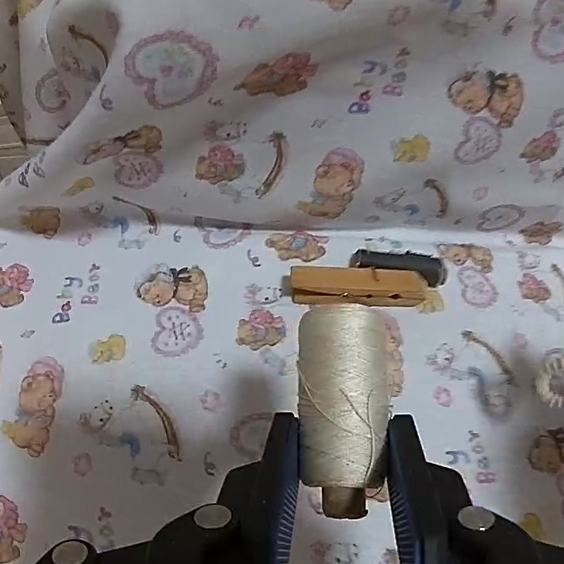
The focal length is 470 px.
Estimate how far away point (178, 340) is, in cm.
21.5
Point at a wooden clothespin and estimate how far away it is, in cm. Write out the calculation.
Position in the image: (360, 285)
Edges: (287, 284), (431, 288)
Apparent span = sqrt((431 - 287)**2 + (288 - 284)**2) = 144 px
Physical span ~ 7.6 cm
Depth = focal length * physical span / apparent span = 470 * 7.6 / 144 = 24.8 cm
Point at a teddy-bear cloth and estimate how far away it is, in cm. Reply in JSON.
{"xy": [156, 378], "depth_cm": 20.2}
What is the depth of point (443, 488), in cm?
8.7
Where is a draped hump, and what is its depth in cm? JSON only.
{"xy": [341, 47], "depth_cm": 16.5}
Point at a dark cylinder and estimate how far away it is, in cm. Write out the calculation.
Position in the image: (398, 262)
Edges: (355, 251), (446, 275)
Apparent span = sqrt((446 - 355)**2 + (275 - 251)**2) = 94 px
Physical span ~ 5.2 cm
Depth = focal length * physical span / apparent span = 470 * 5.2 / 94 = 26.0 cm
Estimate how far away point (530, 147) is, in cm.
22.6
